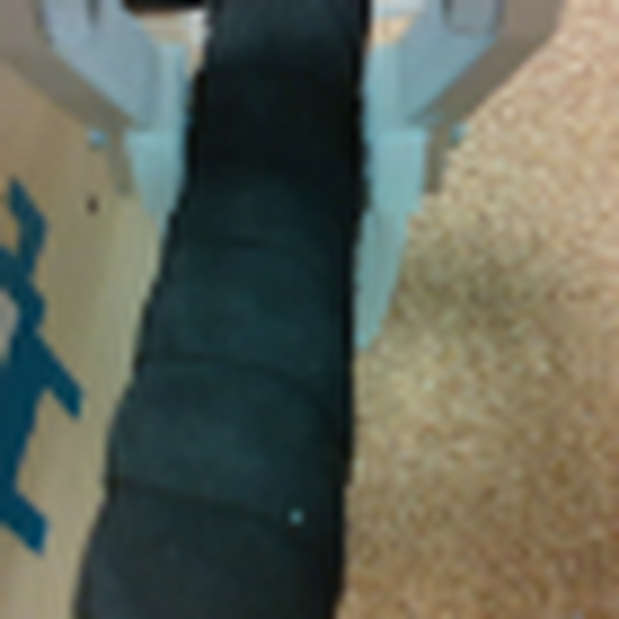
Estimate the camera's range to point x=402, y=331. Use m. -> Roughly 0.299 metres.
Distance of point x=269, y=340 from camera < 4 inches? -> No.
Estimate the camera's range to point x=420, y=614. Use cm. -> Roughly 24.5 centimetres.
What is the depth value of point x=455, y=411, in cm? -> Roughly 27.8 centimetres.
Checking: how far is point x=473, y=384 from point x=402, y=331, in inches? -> Roughly 1.2 inches.
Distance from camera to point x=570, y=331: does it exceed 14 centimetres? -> Yes.
